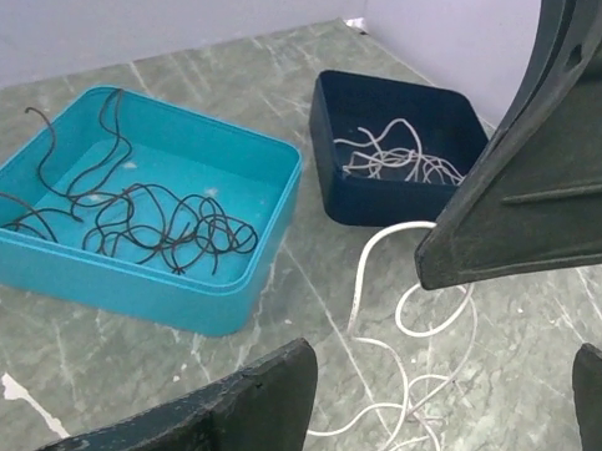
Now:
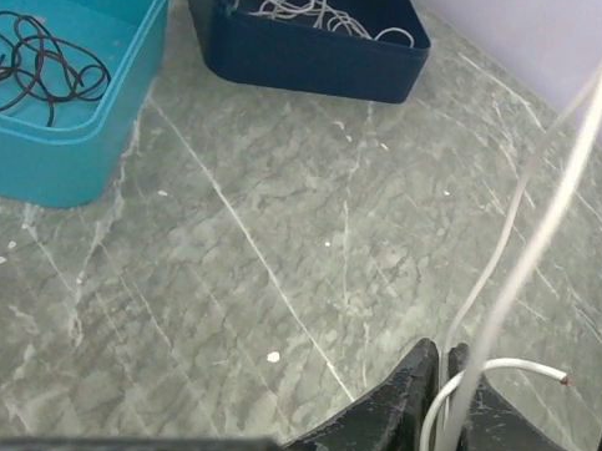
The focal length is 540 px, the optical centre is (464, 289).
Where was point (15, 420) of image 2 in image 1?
out of view
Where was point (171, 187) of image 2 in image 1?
[294, 316]
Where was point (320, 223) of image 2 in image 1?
[409, 342]
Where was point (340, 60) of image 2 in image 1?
[431, 202]
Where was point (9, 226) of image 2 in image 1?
[183, 352]
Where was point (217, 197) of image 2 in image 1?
[328, 323]
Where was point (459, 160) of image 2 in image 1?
[533, 279]
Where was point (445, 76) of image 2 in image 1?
hidden
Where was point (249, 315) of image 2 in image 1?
[347, 424]
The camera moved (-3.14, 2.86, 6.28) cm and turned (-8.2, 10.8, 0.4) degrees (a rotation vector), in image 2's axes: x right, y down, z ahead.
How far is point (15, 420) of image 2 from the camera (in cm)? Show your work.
Match in image 1: out of view, so can't triangulate
Depth by eye ≈ 24.5 cm
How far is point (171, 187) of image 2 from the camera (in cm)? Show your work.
Match in image 1: (294, 316)
Lens distortion: small
Without the rotation = (294, 316) rotated by (8.2, -10.8, -0.4) degrees = (173, 239)
Parallax in y = 239 − 187 = 52 px
Pixels from centre = 239 − 289 = -50 px
Depth = (focal length × move down − pixels from centre × move ahead) ÷ parallax = (540 × 2.86 − (-50) × 6.28) ÷ 52 = (1544.4 − (-314)) ÷ 52 = 1858.4 ÷ 52 = 35.7 cm
